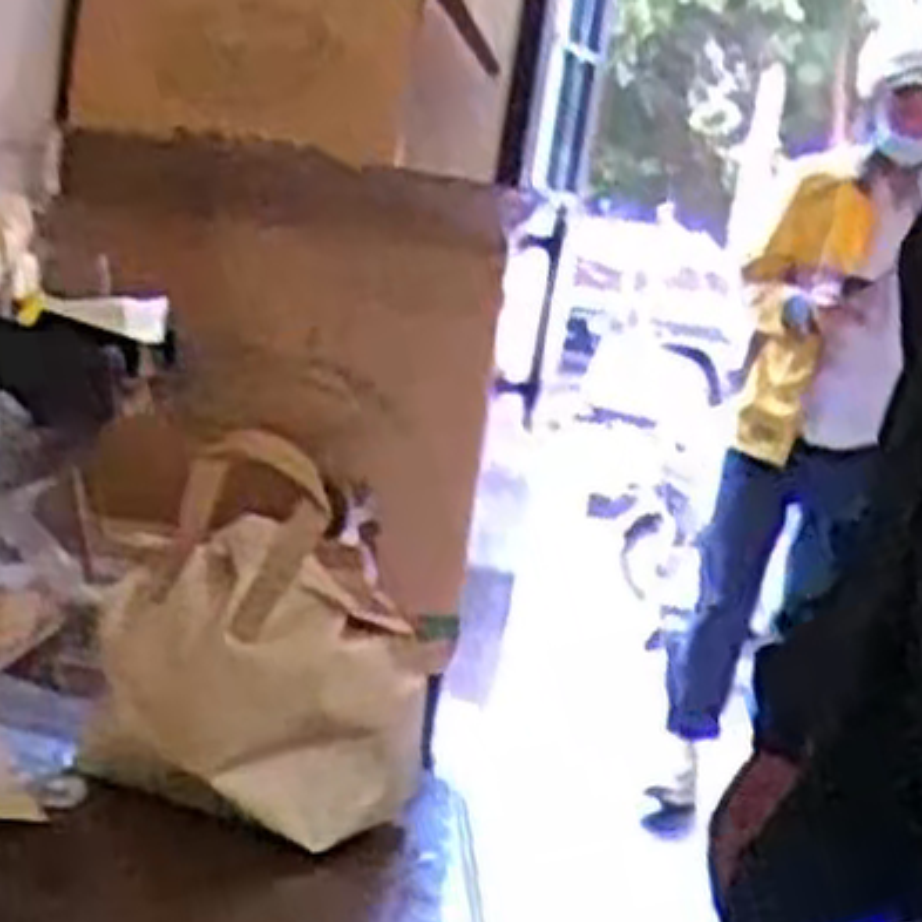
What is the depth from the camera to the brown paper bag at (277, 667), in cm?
133.4
